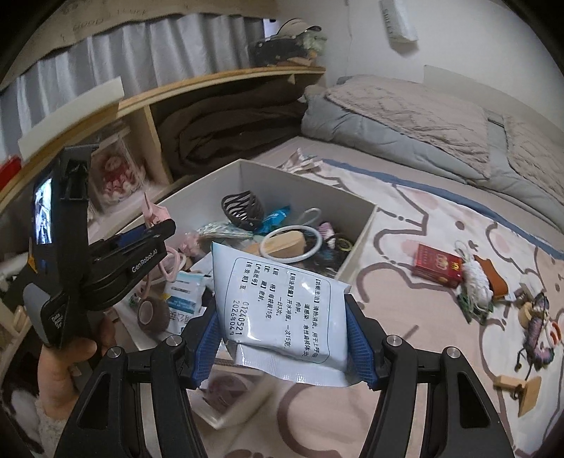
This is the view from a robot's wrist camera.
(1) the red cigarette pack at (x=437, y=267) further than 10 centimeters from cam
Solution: Yep
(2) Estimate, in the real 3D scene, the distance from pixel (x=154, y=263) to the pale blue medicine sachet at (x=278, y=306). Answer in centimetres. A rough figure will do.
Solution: 11
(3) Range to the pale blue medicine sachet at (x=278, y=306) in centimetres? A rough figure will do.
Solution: 9
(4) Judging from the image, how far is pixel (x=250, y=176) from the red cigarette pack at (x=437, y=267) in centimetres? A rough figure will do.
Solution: 36
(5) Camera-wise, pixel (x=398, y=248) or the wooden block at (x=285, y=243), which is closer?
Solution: wooden block at (x=285, y=243)
